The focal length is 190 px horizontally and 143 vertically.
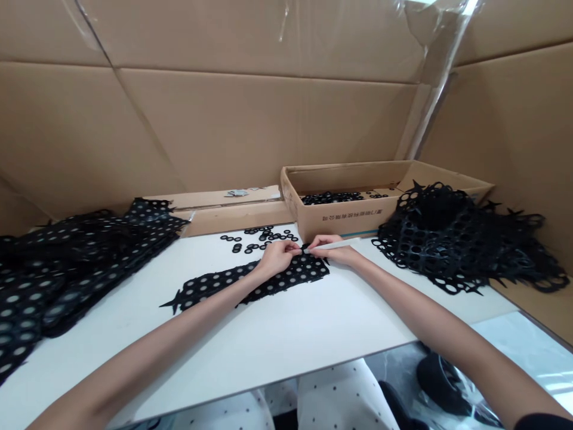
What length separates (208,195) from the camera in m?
0.782

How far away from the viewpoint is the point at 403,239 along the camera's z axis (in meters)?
0.386

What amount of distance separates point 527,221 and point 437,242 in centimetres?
23.3

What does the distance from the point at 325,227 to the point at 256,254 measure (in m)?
0.185

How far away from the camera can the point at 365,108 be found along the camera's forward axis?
529mm

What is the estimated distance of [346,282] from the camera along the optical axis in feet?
1.177

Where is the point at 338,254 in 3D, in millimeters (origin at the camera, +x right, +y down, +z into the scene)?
(103, 102, 356)

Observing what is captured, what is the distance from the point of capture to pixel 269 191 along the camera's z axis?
0.794m

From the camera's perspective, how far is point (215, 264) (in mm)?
435

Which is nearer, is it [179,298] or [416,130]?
[179,298]

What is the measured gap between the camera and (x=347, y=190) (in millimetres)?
669

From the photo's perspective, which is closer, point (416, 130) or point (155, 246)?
point (155, 246)

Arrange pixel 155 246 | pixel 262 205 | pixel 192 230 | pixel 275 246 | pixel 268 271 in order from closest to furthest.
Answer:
pixel 268 271 → pixel 275 246 → pixel 155 246 → pixel 192 230 → pixel 262 205

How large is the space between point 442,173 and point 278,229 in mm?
556

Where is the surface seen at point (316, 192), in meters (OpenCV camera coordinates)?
(0.108, -0.107, 0.665)

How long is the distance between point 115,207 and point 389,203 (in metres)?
0.748

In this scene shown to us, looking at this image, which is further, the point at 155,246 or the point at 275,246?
the point at 155,246

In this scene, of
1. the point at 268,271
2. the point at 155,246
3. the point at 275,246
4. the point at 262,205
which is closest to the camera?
the point at 268,271

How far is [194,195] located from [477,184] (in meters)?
0.938

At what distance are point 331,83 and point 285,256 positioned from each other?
0.618m

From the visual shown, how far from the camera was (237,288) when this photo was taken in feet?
1.037

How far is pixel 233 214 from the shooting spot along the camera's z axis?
0.629 m

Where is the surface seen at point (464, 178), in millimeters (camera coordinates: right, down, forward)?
(510, -139, 468)
